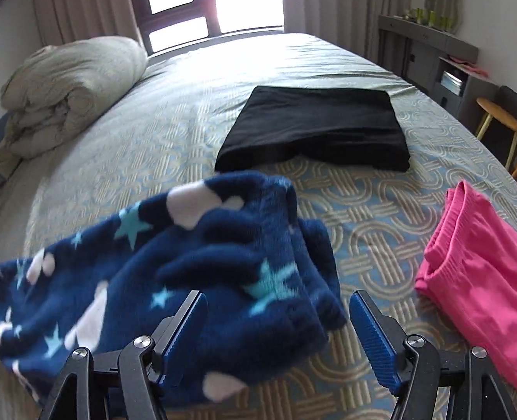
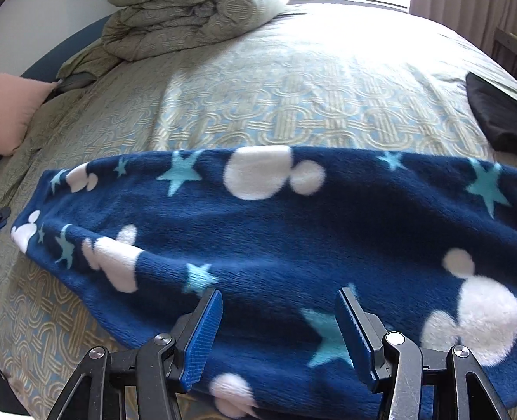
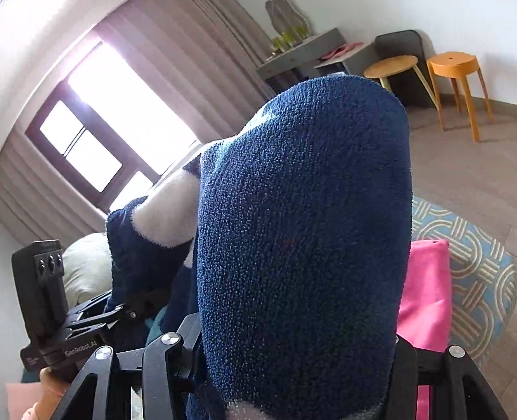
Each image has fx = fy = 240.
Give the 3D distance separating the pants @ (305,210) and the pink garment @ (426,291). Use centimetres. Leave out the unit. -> 20.6
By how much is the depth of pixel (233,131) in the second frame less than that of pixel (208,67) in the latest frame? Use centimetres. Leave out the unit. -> 167.2
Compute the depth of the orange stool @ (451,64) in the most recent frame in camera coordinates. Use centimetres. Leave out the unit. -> 67.1
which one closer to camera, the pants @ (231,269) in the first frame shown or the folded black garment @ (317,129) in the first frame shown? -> pants
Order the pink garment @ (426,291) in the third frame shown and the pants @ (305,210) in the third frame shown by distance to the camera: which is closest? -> pants
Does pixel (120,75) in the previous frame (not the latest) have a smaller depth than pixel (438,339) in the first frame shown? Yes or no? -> no
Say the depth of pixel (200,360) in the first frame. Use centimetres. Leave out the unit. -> 12.7
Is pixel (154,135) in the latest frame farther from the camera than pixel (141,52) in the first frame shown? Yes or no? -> yes
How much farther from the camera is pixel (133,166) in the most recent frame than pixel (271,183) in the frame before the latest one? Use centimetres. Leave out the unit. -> 199.7
